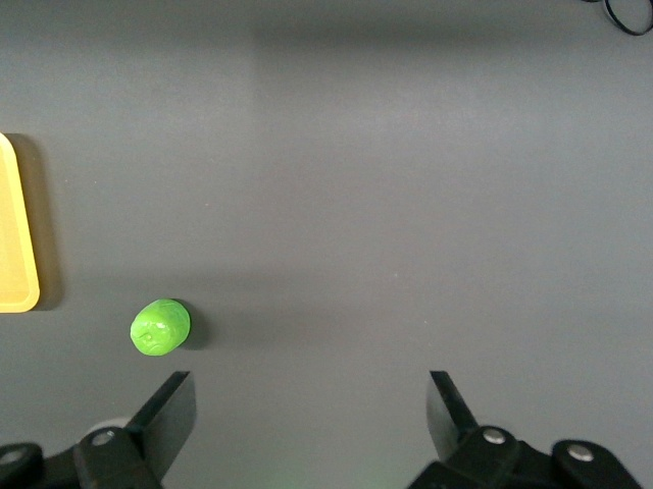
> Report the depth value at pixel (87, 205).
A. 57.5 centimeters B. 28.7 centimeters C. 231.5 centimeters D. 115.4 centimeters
A
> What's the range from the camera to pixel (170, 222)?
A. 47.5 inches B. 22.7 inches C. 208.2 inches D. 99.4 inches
B
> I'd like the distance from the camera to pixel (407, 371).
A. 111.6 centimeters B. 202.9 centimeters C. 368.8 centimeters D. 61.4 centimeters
D
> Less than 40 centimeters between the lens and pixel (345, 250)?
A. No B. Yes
A
